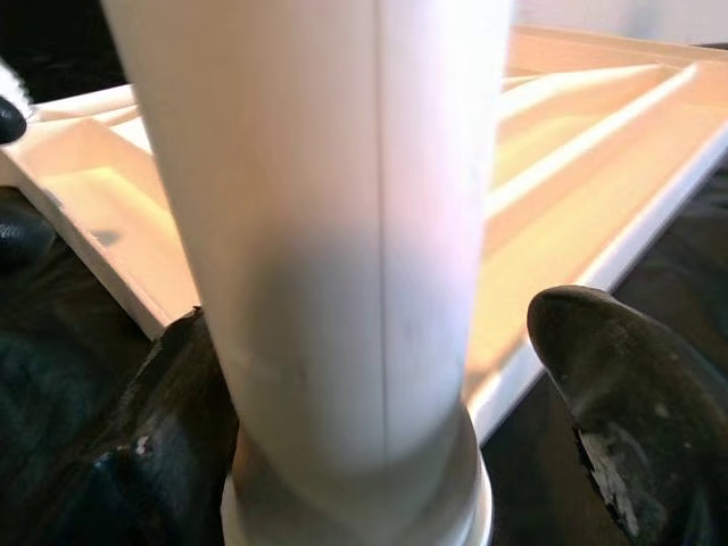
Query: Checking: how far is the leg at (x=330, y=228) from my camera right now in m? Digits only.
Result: 0.050
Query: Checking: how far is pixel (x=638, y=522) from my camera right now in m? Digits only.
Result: 0.066
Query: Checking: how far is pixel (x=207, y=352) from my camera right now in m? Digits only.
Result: 0.067
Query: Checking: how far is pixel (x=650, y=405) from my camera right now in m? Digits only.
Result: 0.063
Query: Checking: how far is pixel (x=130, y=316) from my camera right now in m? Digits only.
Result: 0.163
